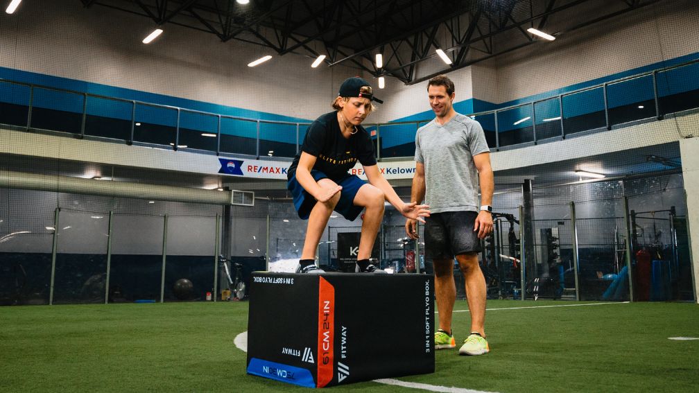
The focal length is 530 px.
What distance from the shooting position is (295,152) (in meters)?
12.6

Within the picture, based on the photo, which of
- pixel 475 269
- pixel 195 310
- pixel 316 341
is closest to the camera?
pixel 316 341

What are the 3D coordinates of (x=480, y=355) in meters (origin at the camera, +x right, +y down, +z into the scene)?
(0.67, 0.81, 2.71)

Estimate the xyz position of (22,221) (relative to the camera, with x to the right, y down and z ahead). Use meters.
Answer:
(-6.97, 0.53, 11.39)

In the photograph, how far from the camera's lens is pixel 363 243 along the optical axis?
2.81 meters

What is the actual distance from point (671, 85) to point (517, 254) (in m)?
4.45

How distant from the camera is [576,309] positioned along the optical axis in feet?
22.6

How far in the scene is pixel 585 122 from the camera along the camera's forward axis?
1083cm

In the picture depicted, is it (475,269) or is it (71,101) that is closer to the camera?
(475,269)

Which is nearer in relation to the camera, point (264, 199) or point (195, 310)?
point (195, 310)

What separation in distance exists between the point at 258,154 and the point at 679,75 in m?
8.87

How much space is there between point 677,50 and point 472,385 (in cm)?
1355

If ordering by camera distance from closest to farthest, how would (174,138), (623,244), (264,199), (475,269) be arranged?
(475,269), (623,244), (174,138), (264,199)

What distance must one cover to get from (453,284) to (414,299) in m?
0.99

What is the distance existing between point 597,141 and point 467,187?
8.74 meters

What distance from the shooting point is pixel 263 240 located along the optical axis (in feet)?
43.5

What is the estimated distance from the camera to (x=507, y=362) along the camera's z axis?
245 cm

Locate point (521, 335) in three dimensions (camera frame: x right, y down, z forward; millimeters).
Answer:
(1207, 980, 3756)

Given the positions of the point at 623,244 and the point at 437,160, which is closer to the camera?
the point at 437,160

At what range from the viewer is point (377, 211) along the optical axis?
2.77 metres

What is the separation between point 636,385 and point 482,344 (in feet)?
3.13

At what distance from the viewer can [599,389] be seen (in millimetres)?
1824

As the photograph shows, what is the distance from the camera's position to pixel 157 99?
1534 centimetres
